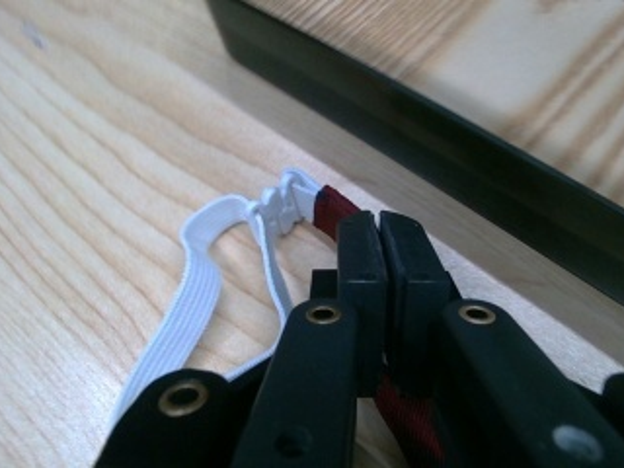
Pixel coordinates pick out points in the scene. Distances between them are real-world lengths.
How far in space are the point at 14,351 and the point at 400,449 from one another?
10.3 centimetres

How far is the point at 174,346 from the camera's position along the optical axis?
0.340 ft

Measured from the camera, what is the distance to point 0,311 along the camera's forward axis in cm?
12.3

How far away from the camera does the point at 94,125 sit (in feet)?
0.483

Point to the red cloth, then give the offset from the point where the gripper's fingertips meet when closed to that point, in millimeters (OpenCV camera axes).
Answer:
[334, 211], offset (-11, -12, -13)

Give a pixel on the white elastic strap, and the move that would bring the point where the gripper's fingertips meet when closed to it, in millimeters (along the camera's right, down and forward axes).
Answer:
(205, 283), offset (-45, 7, 5)

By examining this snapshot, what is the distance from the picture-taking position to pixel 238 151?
135 millimetres

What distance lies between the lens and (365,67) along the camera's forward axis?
0.340 ft

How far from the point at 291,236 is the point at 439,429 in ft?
0.180

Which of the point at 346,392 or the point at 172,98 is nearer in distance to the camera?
the point at 346,392

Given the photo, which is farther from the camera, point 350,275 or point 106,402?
point 106,402

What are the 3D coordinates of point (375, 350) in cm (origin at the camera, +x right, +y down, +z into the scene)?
(1.2, 2.2, 7.8)

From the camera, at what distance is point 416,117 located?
0.103m

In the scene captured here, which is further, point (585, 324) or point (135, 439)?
point (585, 324)

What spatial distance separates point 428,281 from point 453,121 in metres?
0.041

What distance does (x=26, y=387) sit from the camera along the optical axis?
0.370ft

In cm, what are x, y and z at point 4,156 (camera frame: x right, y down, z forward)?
(-10.1, -2.6, 14.7)

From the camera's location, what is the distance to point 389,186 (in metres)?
0.123

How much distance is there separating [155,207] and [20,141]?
2.31 inches
